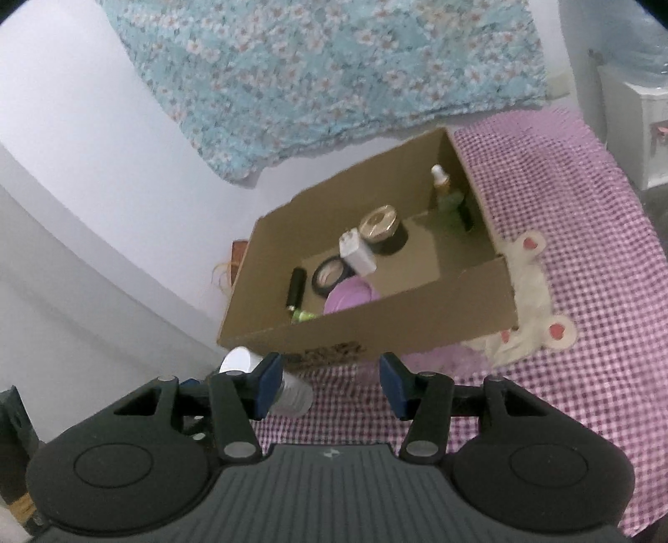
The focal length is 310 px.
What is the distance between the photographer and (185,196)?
950 mm

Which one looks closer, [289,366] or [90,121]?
[289,366]

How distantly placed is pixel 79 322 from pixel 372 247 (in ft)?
3.38

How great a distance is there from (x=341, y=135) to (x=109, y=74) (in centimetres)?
87.5

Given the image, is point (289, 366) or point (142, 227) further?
point (142, 227)

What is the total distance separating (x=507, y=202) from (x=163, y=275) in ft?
2.90

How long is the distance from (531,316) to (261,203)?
1.18 meters

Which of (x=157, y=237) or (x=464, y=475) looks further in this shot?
(x=157, y=237)

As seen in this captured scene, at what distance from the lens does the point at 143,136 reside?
2.726ft

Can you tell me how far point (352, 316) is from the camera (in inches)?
10.11

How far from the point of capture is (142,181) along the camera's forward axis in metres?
0.82

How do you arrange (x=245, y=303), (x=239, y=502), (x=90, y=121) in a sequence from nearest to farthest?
(x=239, y=502) < (x=245, y=303) < (x=90, y=121)

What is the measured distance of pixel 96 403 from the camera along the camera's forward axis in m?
0.83

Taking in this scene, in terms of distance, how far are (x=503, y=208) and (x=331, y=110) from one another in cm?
73.9

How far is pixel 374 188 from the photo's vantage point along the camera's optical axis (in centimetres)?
39.0

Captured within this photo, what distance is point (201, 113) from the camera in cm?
93.6

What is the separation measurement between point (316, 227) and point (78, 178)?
743mm

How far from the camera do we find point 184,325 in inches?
42.01

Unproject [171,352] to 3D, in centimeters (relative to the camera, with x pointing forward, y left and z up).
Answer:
(113.3, 64.5, -26.9)

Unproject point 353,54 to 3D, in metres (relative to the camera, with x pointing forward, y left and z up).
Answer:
(0.707, -0.063, 0.655)

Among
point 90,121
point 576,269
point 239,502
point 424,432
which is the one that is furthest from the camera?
point 90,121

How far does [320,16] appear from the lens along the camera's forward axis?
24.40 inches

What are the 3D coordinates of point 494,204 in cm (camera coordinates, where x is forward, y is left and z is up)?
(34.5, -20.3, 10.1)
